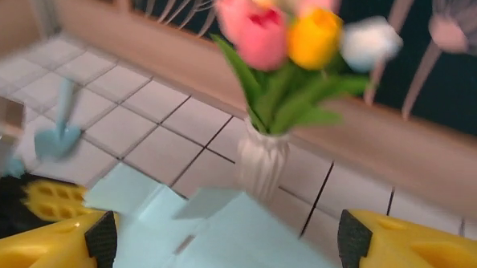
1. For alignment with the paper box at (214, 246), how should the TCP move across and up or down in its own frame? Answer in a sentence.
The gripper should go 0.7 cm to the left and 12.4 cm down.
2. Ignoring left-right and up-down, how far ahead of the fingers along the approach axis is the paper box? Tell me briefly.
The paper box: 9.9 cm.
